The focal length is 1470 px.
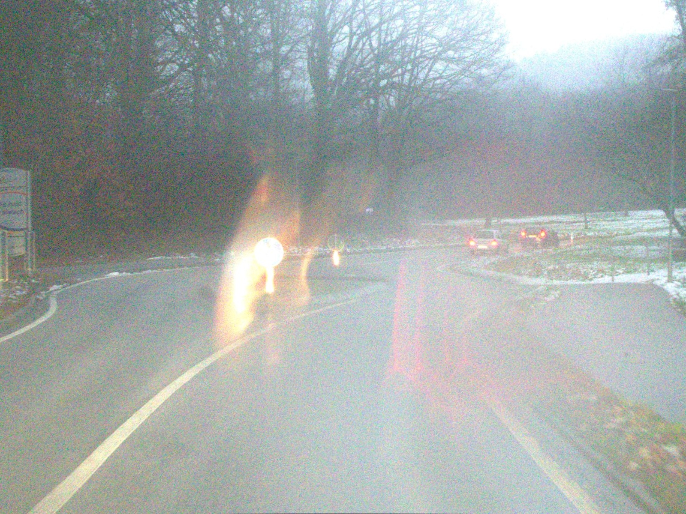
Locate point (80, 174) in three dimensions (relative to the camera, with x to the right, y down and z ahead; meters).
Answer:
(-10.49, -3.27, 58.70)

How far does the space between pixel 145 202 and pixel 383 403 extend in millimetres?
49596

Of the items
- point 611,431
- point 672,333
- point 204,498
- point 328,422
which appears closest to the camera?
point 204,498

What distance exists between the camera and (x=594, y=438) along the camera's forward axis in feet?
34.3

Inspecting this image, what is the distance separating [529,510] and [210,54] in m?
27.1

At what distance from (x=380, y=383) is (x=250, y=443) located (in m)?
3.84

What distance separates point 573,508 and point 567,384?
4.81m

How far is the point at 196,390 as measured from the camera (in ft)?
46.5

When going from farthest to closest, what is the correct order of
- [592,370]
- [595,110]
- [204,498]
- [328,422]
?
[595,110] → [592,370] → [328,422] → [204,498]

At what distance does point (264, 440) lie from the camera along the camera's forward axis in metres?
10.5

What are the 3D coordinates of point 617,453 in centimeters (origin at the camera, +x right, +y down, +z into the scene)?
(179, 128, 963)

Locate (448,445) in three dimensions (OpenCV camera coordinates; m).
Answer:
(0.77, 1.37, 10.76)

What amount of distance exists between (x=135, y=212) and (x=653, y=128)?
27193mm

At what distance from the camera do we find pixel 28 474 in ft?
29.6

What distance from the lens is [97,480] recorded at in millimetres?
9189

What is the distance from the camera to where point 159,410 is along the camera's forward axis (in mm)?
12296

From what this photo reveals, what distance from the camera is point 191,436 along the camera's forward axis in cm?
1085

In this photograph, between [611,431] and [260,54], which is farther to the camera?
[260,54]

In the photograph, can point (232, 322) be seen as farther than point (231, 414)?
Yes

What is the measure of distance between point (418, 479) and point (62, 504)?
2.17 m

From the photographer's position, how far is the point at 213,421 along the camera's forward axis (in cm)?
1144

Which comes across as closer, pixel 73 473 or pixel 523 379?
pixel 73 473

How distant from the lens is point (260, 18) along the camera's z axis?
36864 mm
